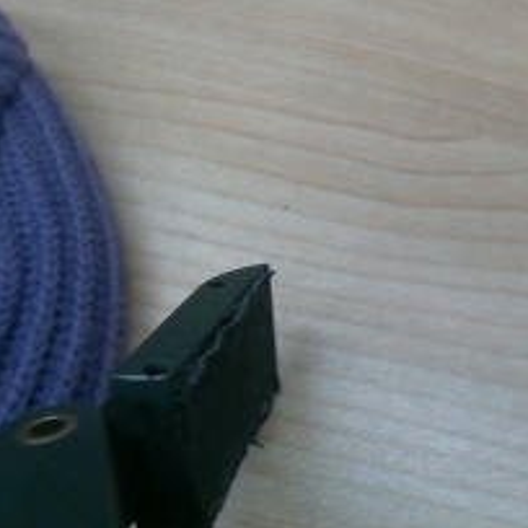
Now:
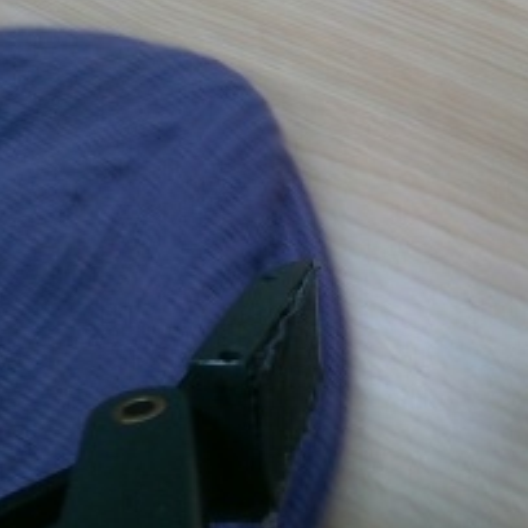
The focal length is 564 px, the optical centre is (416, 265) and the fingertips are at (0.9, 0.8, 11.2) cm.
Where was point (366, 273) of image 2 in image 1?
[153, 196]
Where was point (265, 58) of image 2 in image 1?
out of view
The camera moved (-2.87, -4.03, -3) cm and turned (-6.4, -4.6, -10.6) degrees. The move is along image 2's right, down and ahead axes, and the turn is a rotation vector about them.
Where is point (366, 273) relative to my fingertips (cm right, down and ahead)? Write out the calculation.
Same point in image 1: (153, 196)
Lens distortion: small
Without the rotation = (153, 196) rotated by (6.4, 4.6, 10.6) degrees = (223, 91)
Disparity in y = 91 − 273 = -182 px
Pixels from centre = 91 − 265 = -174 px
Depth = (focal length × move down − pixels from centre × move ahead) ÷ disparity = (564 × (-4.03) − (-174) × (-3)) ÷ (-182) = (-2272.92 − 522) ÷ (-182) = -2794.92 ÷ (-182) = 15.4 cm
Right of the camera = (x − centre x) × depth ÷ focal length = (366 − 416) × 15.4 ÷ 564 = -1.4 cm
Down from the camera = (y − centre y) × depth ÷ focal length = (273 − 265) × 15.4 ÷ 564 = 0.2 cm
Offset = (right, down, depth) − fingertips = (-1.4, 0.2, 15.4) − (0.9, 0.8, 11.2) = (-2.3, -0.6, 4.2) cm
Between the fingers? no
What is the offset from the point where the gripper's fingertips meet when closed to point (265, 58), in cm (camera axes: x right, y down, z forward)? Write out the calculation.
Same point in image 1: out of view, so can't triangulate
Depth ≈ 18.0 cm
Right of the camera = (x − centre x) × depth ÷ focal length = (265 − 416) × 18.0 ÷ 564 = -4.8 cm
Down from the camera = (y − centre y) × depth ÷ focal length = (58 − 265) × 18.0 ÷ 564 = -6.6 cm
Offset = (right, down, depth) − fingertips = (-4.8, -6.6, 18.0) − (0.9, 0.8, 11.2) = (-5.7, -7.4, 6.8) cm
Between the fingers? no
